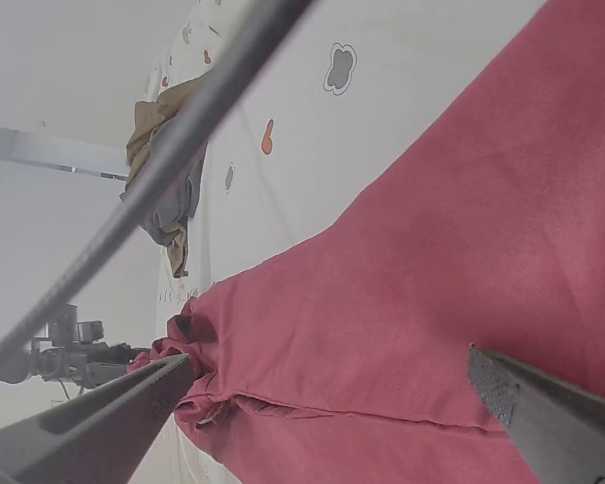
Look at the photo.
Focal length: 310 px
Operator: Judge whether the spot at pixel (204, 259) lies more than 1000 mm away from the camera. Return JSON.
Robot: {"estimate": false}
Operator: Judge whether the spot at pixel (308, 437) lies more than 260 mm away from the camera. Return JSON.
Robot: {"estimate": false}
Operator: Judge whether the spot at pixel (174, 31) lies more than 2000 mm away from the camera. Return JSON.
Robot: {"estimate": false}
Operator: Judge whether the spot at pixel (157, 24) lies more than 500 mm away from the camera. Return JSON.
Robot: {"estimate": true}
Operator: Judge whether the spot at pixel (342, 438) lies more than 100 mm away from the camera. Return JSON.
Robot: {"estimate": true}
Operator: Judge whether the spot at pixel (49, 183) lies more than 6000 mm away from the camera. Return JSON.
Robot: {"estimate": false}
